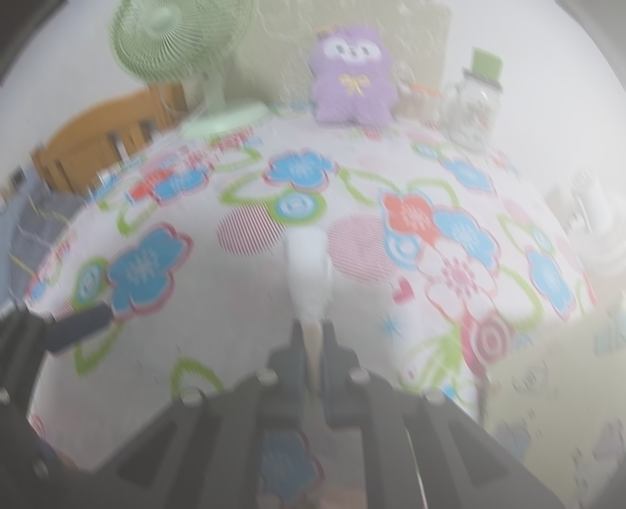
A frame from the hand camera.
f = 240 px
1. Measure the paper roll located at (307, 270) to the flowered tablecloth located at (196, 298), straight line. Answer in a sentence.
That's roughly 7.9 centimetres.
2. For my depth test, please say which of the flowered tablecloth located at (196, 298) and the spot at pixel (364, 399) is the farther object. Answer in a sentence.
The flowered tablecloth located at (196, 298) is farther.
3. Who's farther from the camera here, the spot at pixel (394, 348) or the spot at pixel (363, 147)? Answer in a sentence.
The spot at pixel (363, 147) is farther.
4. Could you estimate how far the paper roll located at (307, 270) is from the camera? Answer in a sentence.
The depth is 12.3 centimetres.
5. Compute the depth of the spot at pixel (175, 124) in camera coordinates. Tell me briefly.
42.1 centimetres from the camera.
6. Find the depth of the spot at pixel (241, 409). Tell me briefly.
Close to 6.3 centimetres.
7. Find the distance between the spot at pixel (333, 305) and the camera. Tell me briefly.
14.3 centimetres.
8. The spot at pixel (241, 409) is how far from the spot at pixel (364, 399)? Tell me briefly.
Around 4.0 centimetres.
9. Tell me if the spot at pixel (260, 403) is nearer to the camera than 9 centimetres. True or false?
true
